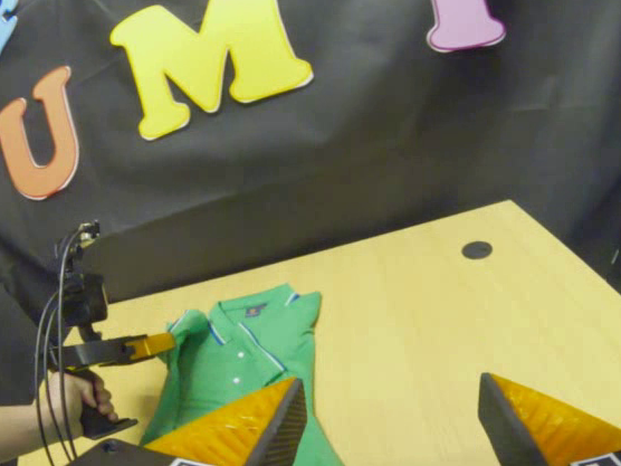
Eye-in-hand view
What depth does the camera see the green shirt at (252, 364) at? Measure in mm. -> Around 478mm.
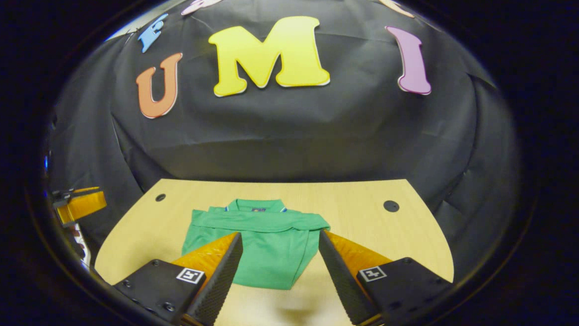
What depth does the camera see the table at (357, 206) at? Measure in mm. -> Around 414mm.
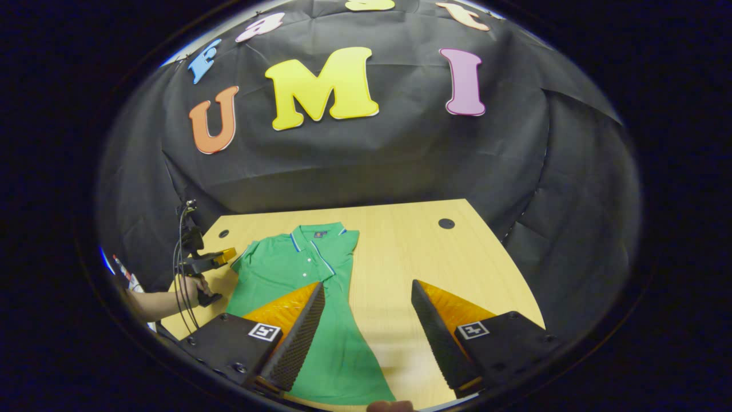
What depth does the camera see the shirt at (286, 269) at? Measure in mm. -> Around 437mm.
